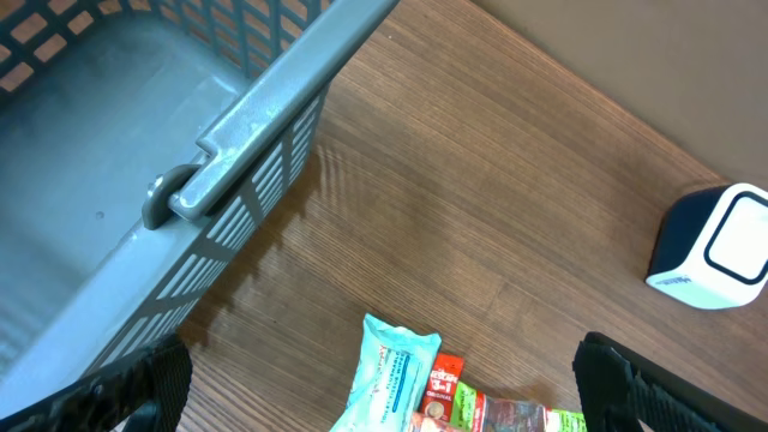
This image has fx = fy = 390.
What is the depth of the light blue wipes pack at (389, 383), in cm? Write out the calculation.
Actual size ≈ 6.4 cm
Opposite edges: (355, 374), (421, 393)
Size in the image = √((421 − 355)² + (393 − 374)²) = 69 px
Depth = focal length × actual size / size in the image = 390 × 6.4 / 69 = 36.2 cm
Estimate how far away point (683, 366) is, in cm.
43.4
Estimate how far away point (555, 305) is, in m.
0.422
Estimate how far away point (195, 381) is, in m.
0.348
